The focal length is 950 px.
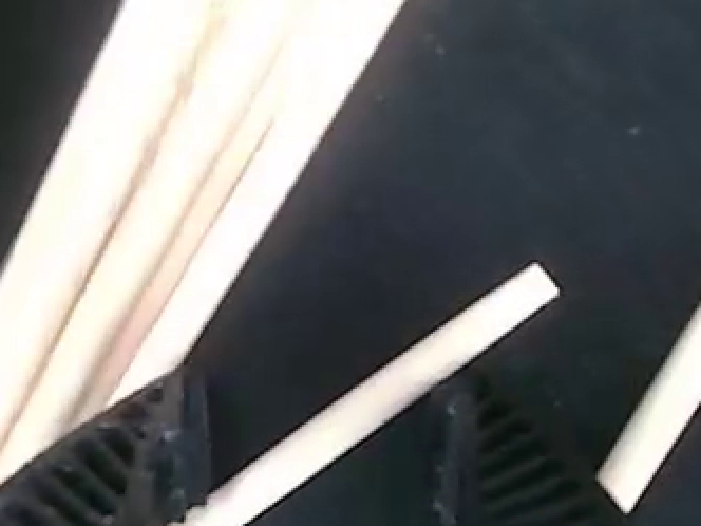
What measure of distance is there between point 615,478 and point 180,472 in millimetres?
57

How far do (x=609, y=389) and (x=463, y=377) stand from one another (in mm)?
18

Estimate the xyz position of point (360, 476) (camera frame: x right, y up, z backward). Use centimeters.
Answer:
(0.1, -2.8, -12.5)

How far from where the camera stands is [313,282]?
0.369 feet

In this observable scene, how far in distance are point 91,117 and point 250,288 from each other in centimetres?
2.7

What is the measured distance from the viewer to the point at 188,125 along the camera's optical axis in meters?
0.10

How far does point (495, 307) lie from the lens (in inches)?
4.50

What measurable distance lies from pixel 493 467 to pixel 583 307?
0.91 inches

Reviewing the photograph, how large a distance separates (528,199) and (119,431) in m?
0.05

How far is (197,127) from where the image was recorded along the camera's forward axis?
105mm

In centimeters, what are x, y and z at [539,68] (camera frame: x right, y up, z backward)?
(2.0, 2.1, -10.2)

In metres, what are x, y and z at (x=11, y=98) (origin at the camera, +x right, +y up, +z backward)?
(-0.037, 0.018, -0.104)

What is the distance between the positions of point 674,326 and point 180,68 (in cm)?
6.6

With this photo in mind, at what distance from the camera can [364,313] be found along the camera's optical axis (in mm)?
114

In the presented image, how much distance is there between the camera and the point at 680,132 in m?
0.11

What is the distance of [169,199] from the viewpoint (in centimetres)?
10.9

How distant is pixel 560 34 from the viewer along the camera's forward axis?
101 mm

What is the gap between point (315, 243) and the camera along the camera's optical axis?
0.11 metres
